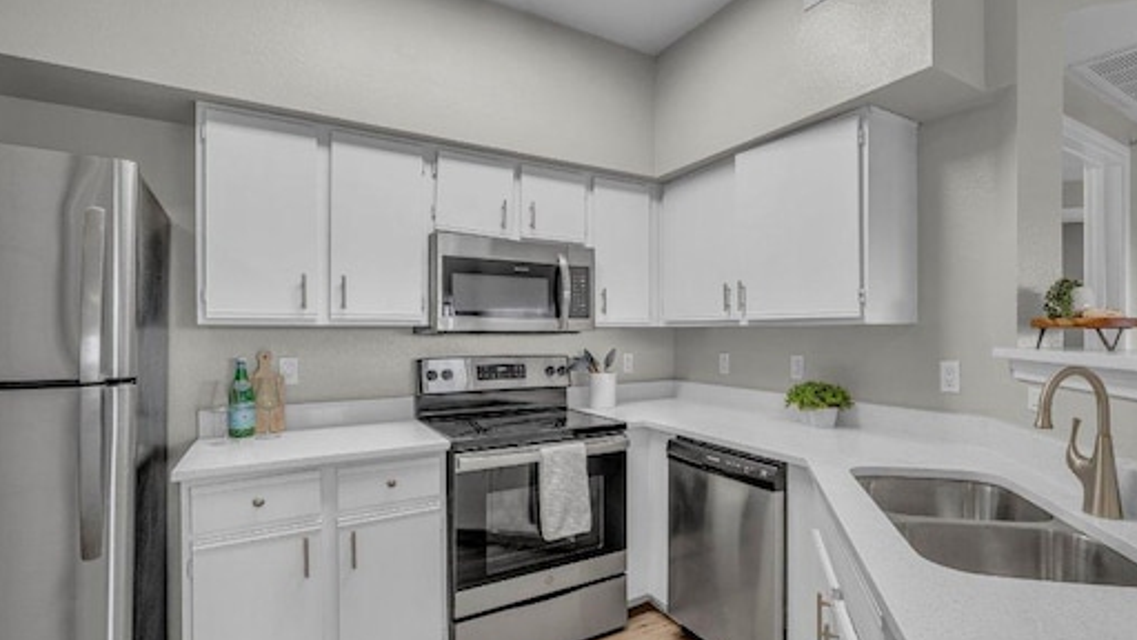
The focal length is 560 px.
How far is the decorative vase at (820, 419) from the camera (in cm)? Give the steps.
Endpoints: (793, 411), (840, 411)
Real size ≈ 20.4 cm
Apparent size = 840 − 793 = 47 px
Distance = focal length × real size / apparent size = 560 × 20.4 / 47 = 243.1 cm
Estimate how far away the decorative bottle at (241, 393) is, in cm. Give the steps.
Endpoints: (241, 358), (241, 438)
Real size ≈ 31.2 cm
Apparent size = 438 − 358 = 80 px
Distance = focal length × real size / apparent size = 560 × 31.2 / 80 = 218.4 cm
